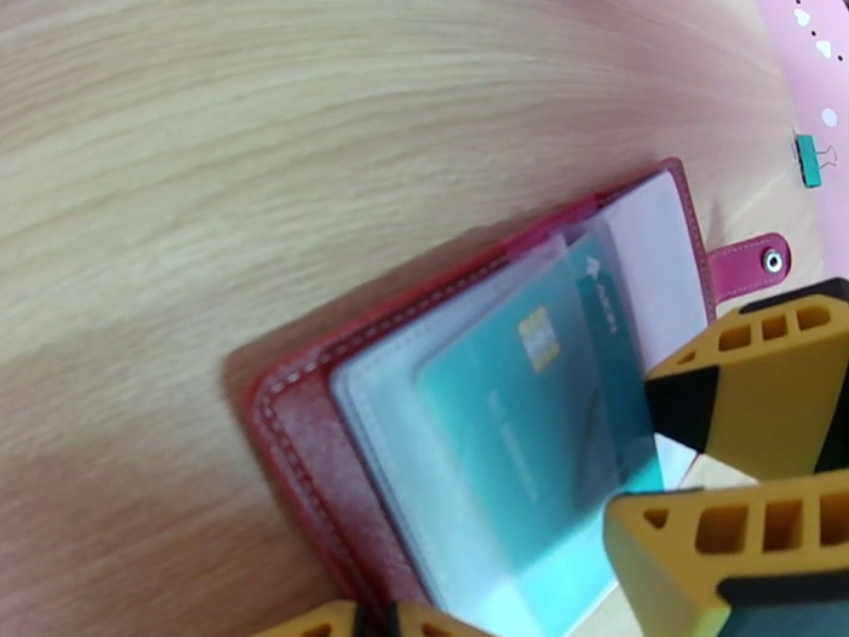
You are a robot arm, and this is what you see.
Input: In standard pixel coordinates, does the teal credit card at 534,395 have a larger x-coordinate than the shiny metal snap?
[A] no [B] yes
Output: A
Input: Would someone who claims the shiny metal snap lies right of the image centre be mistaken?
[A] yes [B] no
Output: B
Input: To tow the red cover at 288,411 further from the centre of the photo, which side of it should the rope be tied to, right or left?
[A] right [B] left
Output: B
